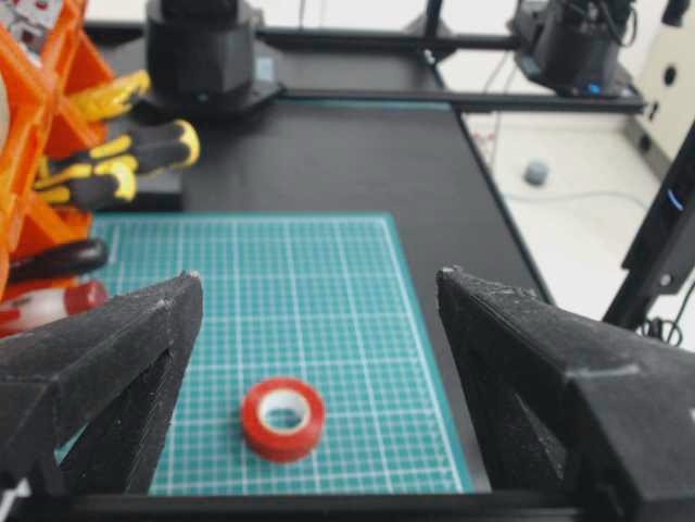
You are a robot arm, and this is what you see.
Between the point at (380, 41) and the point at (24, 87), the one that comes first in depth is the point at (24, 87).
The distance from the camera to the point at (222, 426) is 0.502 m.
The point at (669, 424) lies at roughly 0.090 m from the camera.
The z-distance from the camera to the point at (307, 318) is 0.591 m.
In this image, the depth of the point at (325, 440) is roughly 0.502 m.
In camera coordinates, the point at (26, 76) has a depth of 0.326 m.
